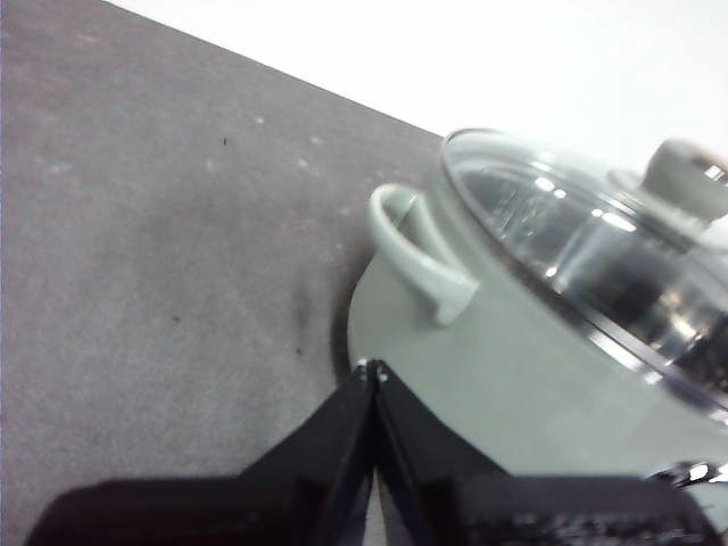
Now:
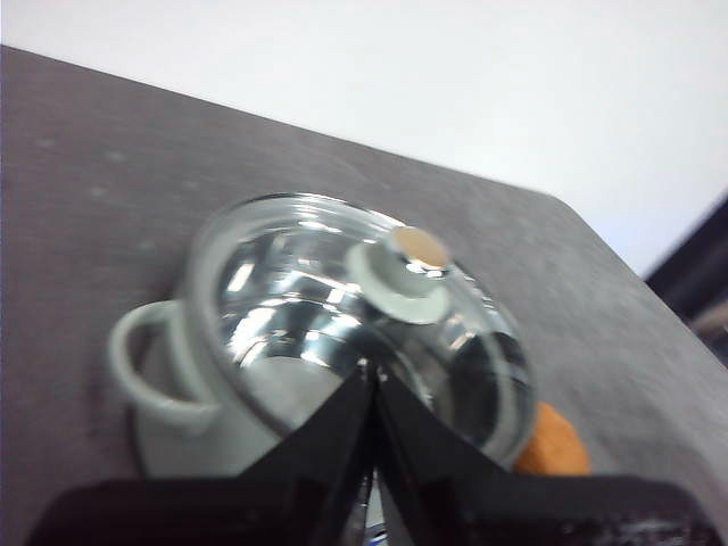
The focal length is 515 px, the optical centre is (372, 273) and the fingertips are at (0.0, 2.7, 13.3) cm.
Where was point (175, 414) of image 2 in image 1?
[434, 278]
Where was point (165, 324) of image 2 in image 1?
[411, 210]
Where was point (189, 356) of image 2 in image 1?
[442, 233]
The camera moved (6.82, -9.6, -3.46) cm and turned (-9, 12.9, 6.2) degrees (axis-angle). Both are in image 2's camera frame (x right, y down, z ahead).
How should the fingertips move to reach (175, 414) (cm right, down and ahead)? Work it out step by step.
Same point in image 1: (434, 278)
Lens distortion: small
With the camera's turn undone = (434, 278) rotated by (9, -12.9, -6.2) degrees = (313, 196)
Parallax in y = 196 - 414 = -218 px
Pixels from centre = 196 - 273 = -77 px
Depth = (focal length * move down - pixels from centre * move ahead) / parallax = (515 * (-9.6) - (-77) * (-3.46)) / (-218) = (-4944 - 266.42) / (-218) = -5210.42 / (-218) = 23.9 cm
Right of the camera = (x - centre x) * depth / focal length = (175 - 372) * 23.9 / 515 = -9.1 cm
Down from the camera = (y - centre y) * depth / focal length = (414 - 273) * 23.9 / 515 = 6.5 cm
Offset = (right, down, depth) - fingertips = (-9.1, 6.5, 23.9) - (0.0, 2.7, 13.3) = (-9.1, 3.8, 10.6) cm
Would closing now pinch that exact spot? no
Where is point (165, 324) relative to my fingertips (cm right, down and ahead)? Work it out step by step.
Same point in image 1: (411, 210)
Lens distortion: small
With the camera's turn undone = (411, 210) rotated by (9, -12.9, -6.2) degrees = (282, 127)
Parallax in y = 127 - 324 = -197 px
Pixels from centre = 127 - 273 = -146 px
Depth = (focal length * move down - pixels from centre * move ahead) / parallax = (515 * (-9.6) - (-146) * (-3.46)) / (-197) = (-4944 - 505.16) / (-197) = -5449.16 / (-197) = 27.7 cm
Right of the camera = (x - centre x) * depth / focal length = (165 - 372) * 27.7 / 515 = -11.1 cm
Down from the camera = (y - centre y) * depth / focal length = (324 - 273) * 27.7 / 515 = 2.7 cm
Offset = (right, down, depth) - fingertips = (-11.1, 2.7, 27.7) - (0.0, 2.7, 13.3) = (-11.1, 0.0, 14.4) cm
Would closing now pinch that exact spot? no
